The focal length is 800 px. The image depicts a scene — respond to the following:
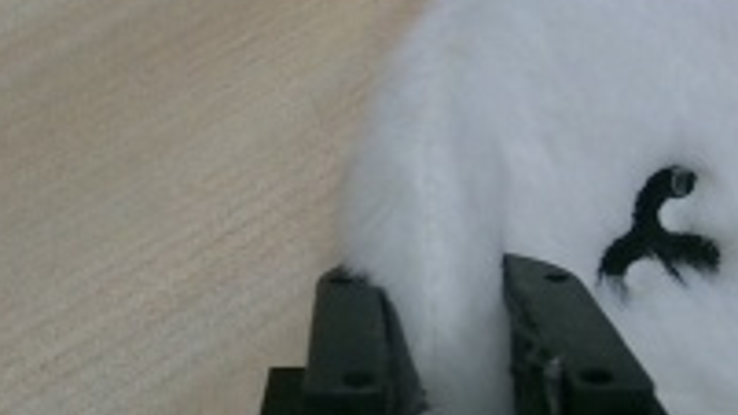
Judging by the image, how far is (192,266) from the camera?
0.393 ft

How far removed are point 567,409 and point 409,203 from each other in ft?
0.107

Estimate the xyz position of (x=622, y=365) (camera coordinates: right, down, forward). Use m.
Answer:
(0.024, 0.015, 0.074)

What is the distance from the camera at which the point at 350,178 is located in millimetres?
122

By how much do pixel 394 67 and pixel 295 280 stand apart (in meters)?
0.035

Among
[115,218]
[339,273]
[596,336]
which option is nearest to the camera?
[596,336]

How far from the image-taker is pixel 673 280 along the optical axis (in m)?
0.108

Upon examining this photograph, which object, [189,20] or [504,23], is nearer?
[504,23]

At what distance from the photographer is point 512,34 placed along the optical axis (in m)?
0.110

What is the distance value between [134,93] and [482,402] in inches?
3.03

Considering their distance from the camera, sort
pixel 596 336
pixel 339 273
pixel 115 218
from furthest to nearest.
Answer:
pixel 115 218, pixel 339 273, pixel 596 336

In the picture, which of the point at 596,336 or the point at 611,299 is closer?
the point at 596,336

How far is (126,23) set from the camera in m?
0.134

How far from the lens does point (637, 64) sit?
0.381ft

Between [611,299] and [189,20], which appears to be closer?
[611,299]

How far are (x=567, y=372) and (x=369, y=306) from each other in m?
0.023

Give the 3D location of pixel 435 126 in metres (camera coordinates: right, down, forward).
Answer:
(0.008, -0.010, 0.098)

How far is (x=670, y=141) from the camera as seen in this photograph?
11.5 cm

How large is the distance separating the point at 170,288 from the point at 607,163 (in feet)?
0.215

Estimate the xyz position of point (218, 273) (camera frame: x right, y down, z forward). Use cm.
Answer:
(-2.3, 1.0, 12.0)

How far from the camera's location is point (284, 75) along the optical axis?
133mm

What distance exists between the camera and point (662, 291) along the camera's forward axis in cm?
10.7

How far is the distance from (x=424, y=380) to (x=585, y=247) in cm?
3.3
